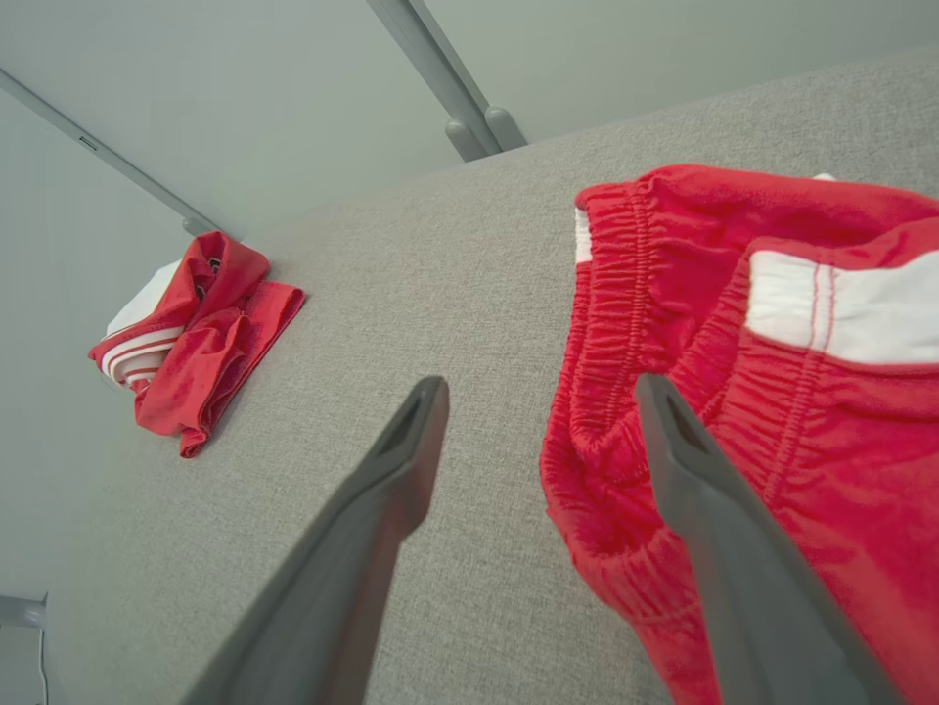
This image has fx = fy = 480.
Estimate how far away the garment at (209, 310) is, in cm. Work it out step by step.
Actual span ~ 16.0 cm
Edges: (135, 414), (254, 250)
Span in pixels = sqrt((254 - 135)**2 + (414 - 250)**2) = 203 px
Distance from the camera = focal length * actual span / span in pixels = 480 * 16.0 / 203 = 37.8 cm
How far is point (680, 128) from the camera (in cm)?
27.1
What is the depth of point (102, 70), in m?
0.772
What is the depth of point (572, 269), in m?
0.246
